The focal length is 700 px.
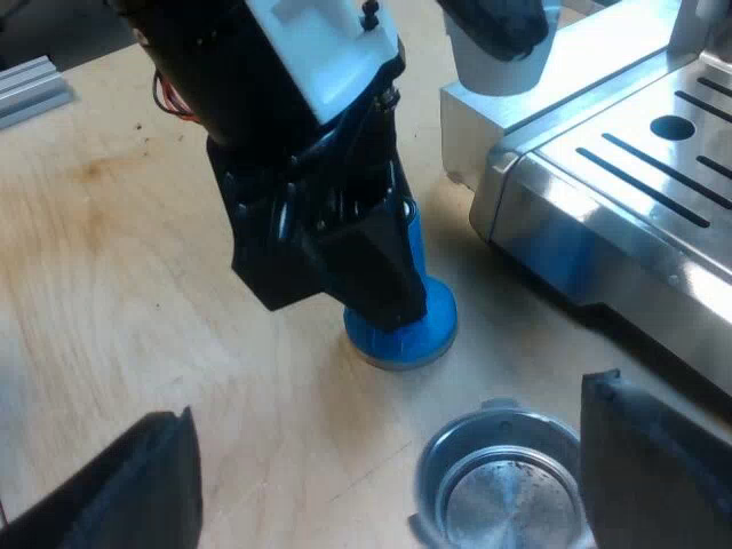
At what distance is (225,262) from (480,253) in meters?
0.131

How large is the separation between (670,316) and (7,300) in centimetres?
31.4

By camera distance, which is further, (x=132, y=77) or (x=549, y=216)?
(x=132, y=77)

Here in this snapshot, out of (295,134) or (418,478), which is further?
(418,478)

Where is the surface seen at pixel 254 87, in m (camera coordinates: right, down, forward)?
(-0.032, -0.053, 0.186)

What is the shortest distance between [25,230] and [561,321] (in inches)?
11.72

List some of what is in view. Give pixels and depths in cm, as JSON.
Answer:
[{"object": "metal holder", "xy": [503, 492], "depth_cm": 24.0}]

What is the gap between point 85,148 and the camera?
0.451 m

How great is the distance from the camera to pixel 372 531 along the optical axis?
0.837 feet

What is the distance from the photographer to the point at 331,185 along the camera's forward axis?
0.207 meters

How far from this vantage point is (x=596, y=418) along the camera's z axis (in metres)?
0.102

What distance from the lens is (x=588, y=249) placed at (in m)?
0.280

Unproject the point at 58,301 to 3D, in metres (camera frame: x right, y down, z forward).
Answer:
(-0.160, 0.008, 0.356)

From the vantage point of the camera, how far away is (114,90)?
0.498 meters

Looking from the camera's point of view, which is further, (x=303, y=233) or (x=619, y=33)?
(x=619, y=33)

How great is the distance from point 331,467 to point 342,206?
0.111m

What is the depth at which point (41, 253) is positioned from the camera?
384 millimetres

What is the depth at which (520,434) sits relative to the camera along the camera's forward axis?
0.241 m
